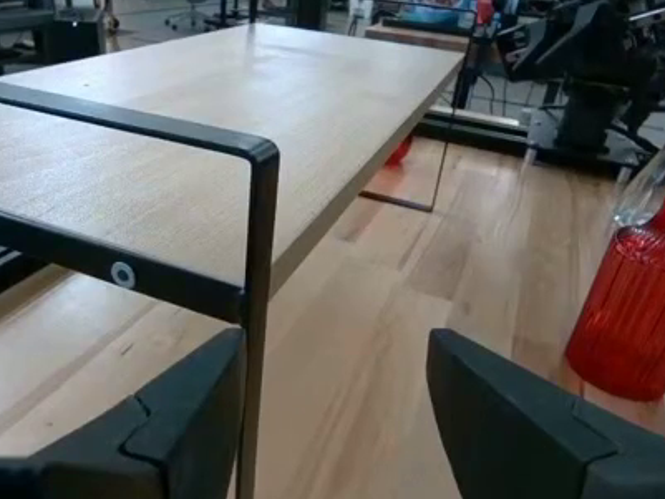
[request] The spot at (x=523, y=254) vs the spot at (x=652, y=90): is the first one nearer the camera?
(A) No (B) Yes
[reply] B
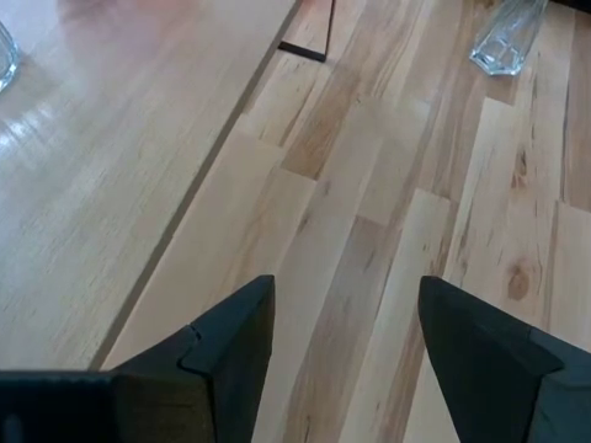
[request] The spot at (x=328, y=287) vs the spot at (x=430, y=22): is the first one nearer the camera?
(A) No (B) Yes
[reply] B
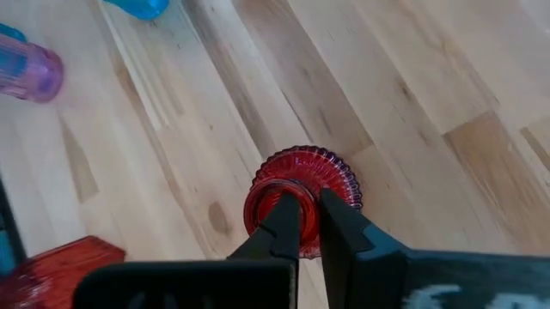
[request] The spot at (x=505, y=232) vs the spot at (x=229, y=252): is the first one nearer the camera?
(A) Yes (B) No
[reply] A
